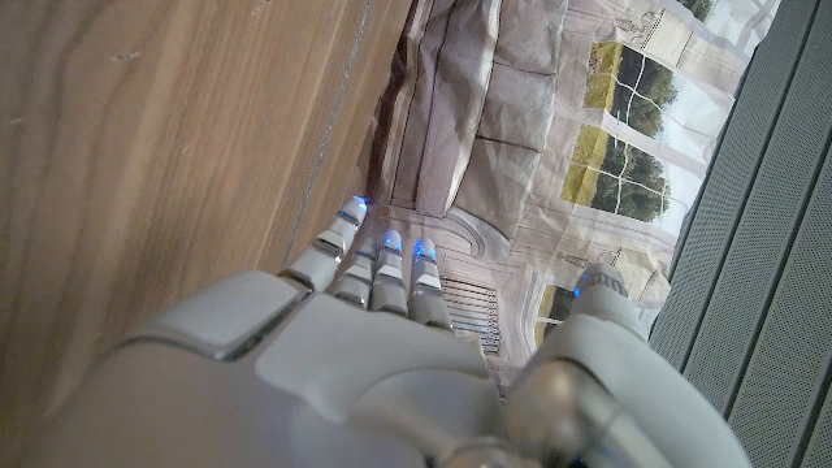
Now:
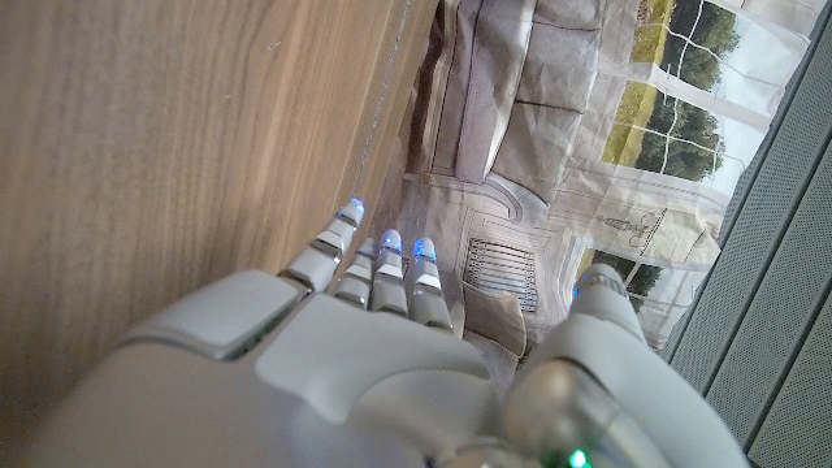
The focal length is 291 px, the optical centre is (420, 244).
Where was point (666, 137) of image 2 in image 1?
[618, 178]
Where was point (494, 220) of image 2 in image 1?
[455, 255]
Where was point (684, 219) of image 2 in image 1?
[637, 257]
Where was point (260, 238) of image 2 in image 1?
[124, 303]
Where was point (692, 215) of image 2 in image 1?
[644, 254]
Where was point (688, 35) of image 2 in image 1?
[633, 86]
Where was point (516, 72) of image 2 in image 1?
[477, 108]
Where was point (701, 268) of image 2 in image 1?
[654, 306]
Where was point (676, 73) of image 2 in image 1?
[625, 120]
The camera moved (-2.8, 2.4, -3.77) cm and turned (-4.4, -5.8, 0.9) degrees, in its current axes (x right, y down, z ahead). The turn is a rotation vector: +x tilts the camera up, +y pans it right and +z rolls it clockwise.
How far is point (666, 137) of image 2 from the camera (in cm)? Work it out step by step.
Same point in image 1: (618, 178)
Lens distortion: small
With the camera's turn undone = (618, 178) rotated by (4.4, 5.8, -0.9) degrees = (668, 144)
Parallax in y = 144 - 137 = 7 px, too small to triangulate
Depth by eye ≈ 61.1 cm
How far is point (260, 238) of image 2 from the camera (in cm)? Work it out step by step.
Same point in image 1: (124, 303)
Lens distortion: small
With the camera's turn undone = (124, 303) rotated by (4.4, 5.8, -0.9) degrees = (182, 280)
Parallax in x = 182 - 260 = -78 px
Pixels from centre = 182 - 420 = -238 px
Depth = (focal length · move right - pixels from centre · move ahead) / parallax = (291 · (-2.8) - (-238) · (-3.77)) / (-78) = (-814.8 - 897.26) / (-78) = -1712.06 / (-78) = 21.9 cm
